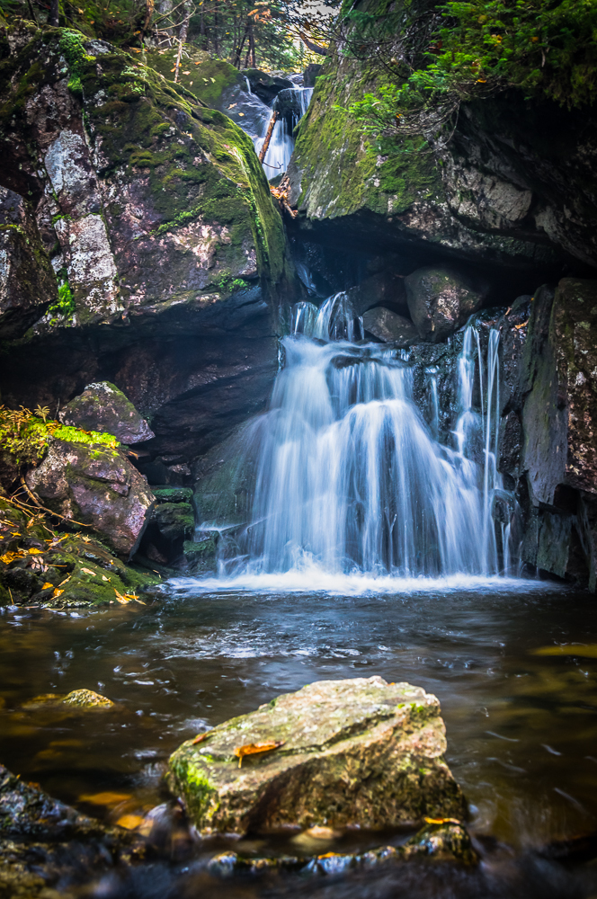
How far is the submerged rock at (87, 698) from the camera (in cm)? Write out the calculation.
Edge pixels: (62, 699), (114, 704)
Physical size ≈ 32.7 cm
Apparent size = sqrt((114 - 62)^2 + (704 - 699)^2) = 52 px
Focal length ≈ 550 px
Depth = focal length * physical size / apparent size = 550 * 32.7 / 52 = 345.9 cm
